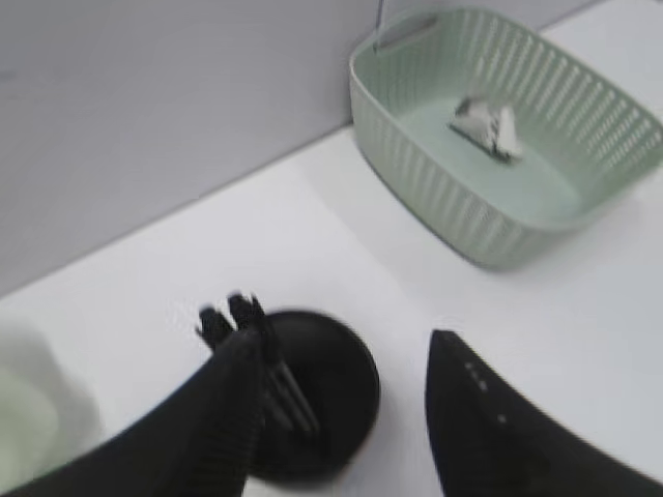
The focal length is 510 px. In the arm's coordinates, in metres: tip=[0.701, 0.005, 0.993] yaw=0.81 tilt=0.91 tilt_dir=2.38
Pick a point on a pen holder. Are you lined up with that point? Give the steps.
Pen holder: pixel (312, 393)
Spot straight below the gripper: (334, 456)
Gap right in the image: about -0.011 m
Gap up in the image: about 0.028 m
Image right, in the arm's axes = (cos(yaw), sin(yaw)) = (cos(0.81), sin(0.81)) = (0.689, 0.724)
Image up, in the arm's axes = (-sin(yaw), cos(yaw)) = (-0.724, 0.689)
Move = gap right * image right + gap up * image up = -0.011 * (0.689, 0.724) + 0.028 * (-0.724, 0.689) = (-0.028, 0.011) m
Goal = tip + move = (0.701, 0.005) + (-0.028, 0.011) = (0.673, 0.016) m
Length of the move = sqrt((-0.028)^2 + 0.011^2) = 0.030 m
Lined up (within 0.02 m)? 0.030 >= 0.02, so no
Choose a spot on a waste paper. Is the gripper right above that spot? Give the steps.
Waste paper: pixel (487, 124)
Spot straight below the gripper: (334, 456)
Gap right in the image: about 0.128 m
Gap up in the image: about 0.272 m
Image right, in the arm's axes = (cos(yaw), sin(yaw)) = (cos(0.81), sin(0.81)) = (0.689, 0.724)
Image up, in the arm's axes = (-sin(yaw), cos(yaw)) = (-0.724, 0.689)
Move = gap right * image right + gap up * image up = 0.128 * (0.689, 0.724) + 0.272 * (-0.724, 0.689) = (-0.109, 0.280) m
Goal = tip + move = (0.701, 0.005) + (-0.109, 0.280) = (0.592, 0.285) m
Length of the move = sqrt((-0.109)^2 + 0.280^2) = 0.300 m
Lined up (within 0.02 m)? 0.300 >= 0.02, so no
